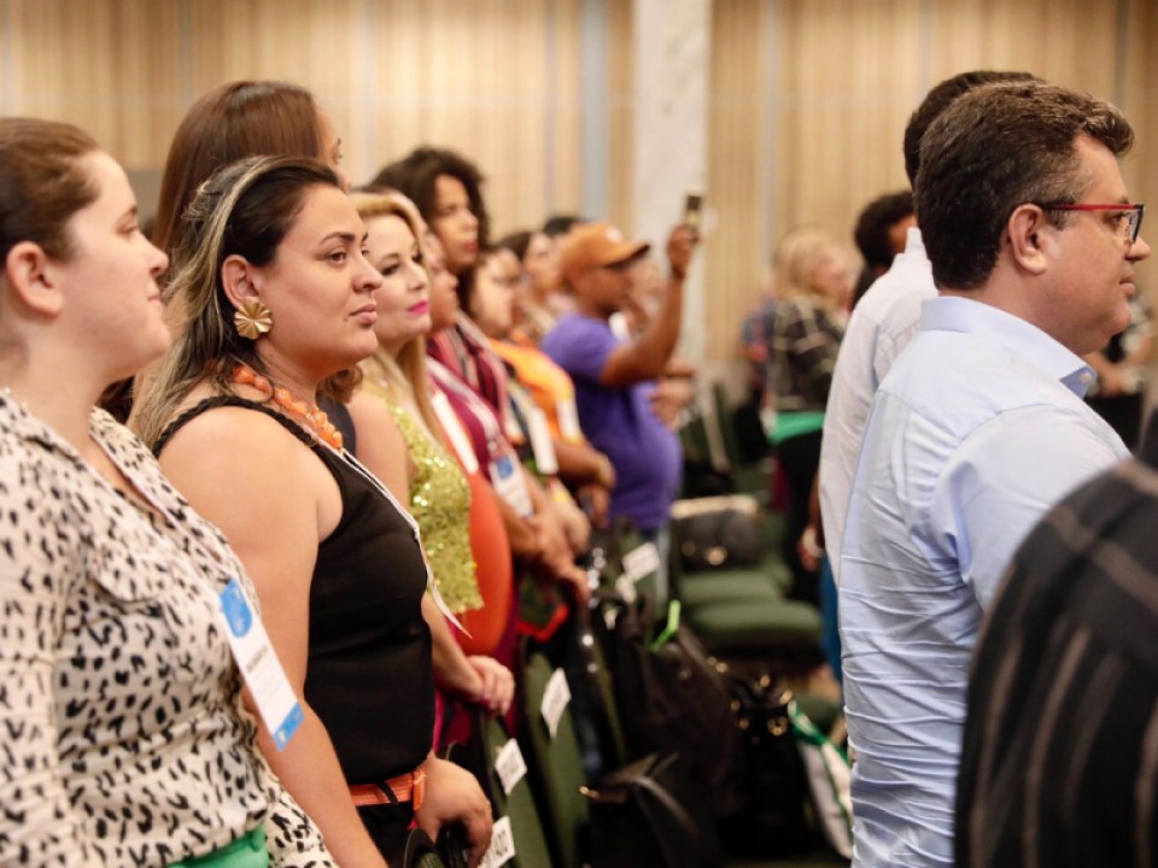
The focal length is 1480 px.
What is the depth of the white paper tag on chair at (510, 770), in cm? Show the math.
Edge pixels: (513, 738), (508, 796)
Physical span: about 9.0 cm
Apparent span = sqrt((513 - 508)^2 + (796 - 738)^2) = 58 px
Depth = focal length * physical span / apparent span = 1480 * 9.0 / 58 = 229.7 cm
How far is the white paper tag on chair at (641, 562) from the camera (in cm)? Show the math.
Edge pixels: (625, 572), (658, 552)
Physical span: about 11.3 cm
Apparent span = sqrt((658 - 625)^2 + (572 - 552)^2) = 39 px
Depth = focal length * physical span / apparent span = 1480 * 11.3 / 39 = 428.8 cm
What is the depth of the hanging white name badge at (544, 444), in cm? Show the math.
Edge pixels: (533, 406), (549, 475)
Physical span: about 18.9 cm
Apparent span = sqrt((549 - 533)^2 + (475 - 406)^2) = 71 px
Depth = focal length * physical span / apparent span = 1480 * 18.9 / 71 = 394.0 cm
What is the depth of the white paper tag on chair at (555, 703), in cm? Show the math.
Edge pixels: (560, 668), (553, 738)
Physical span: about 12.5 cm
Apparent span = sqrt((560 - 553)^2 + (738 - 668)^2) = 70 px
Depth = focal length * physical span / apparent span = 1480 * 12.5 / 70 = 264.3 cm
